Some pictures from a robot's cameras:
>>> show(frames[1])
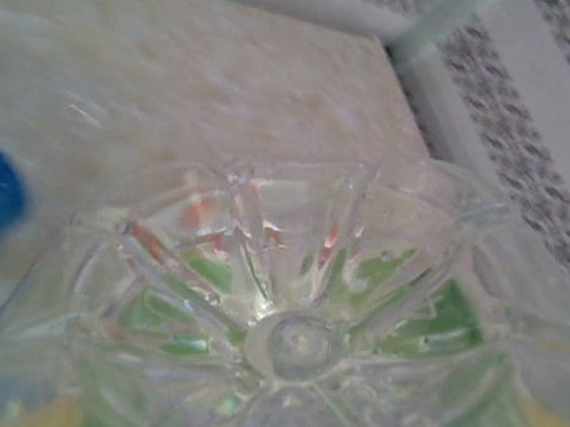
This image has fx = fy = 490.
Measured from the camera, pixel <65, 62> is 35.7 cm away.
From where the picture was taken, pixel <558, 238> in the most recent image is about 59.6 cm away.
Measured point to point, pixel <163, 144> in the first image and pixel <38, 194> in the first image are 10.4 cm apart.
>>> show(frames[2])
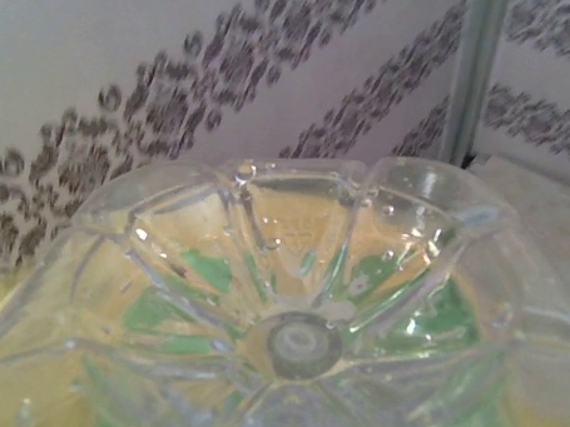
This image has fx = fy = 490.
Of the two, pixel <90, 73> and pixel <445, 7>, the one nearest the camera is pixel <90, 73>.
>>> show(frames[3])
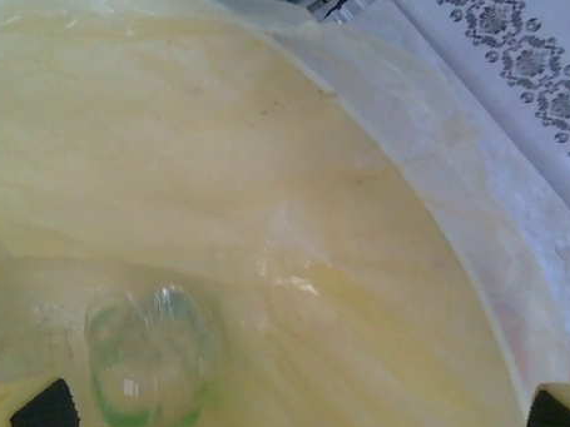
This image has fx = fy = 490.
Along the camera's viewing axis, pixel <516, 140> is 58.0 cm out.
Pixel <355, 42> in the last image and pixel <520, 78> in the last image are 18.5 cm apart.
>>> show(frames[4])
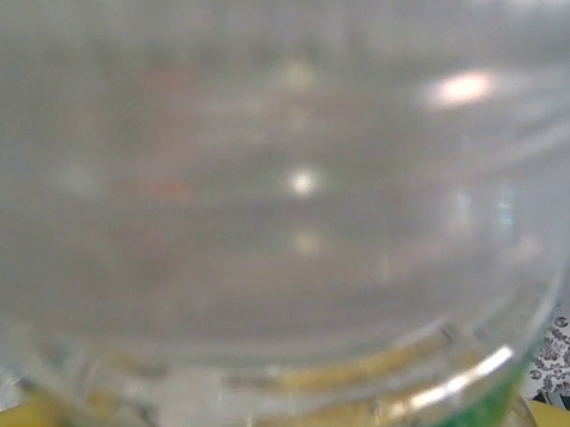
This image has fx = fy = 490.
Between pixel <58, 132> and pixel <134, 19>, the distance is 5.0 cm.
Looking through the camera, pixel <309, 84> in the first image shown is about 53.2 cm away.
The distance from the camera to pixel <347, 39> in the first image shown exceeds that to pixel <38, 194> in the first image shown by 31.8 cm.
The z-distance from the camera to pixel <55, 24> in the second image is 22.3 cm.
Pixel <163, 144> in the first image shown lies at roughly 38.1 cm from the camera.
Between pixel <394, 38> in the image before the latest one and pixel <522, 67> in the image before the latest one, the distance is 14.0 cm.
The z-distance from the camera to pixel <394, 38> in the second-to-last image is 54.9 cm.
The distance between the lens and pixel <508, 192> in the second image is 65.4 cm.
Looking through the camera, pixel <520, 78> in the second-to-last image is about 53.1 cm away.
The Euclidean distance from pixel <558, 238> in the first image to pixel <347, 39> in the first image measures 36.0 cm.
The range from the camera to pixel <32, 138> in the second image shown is 24.0 cm.
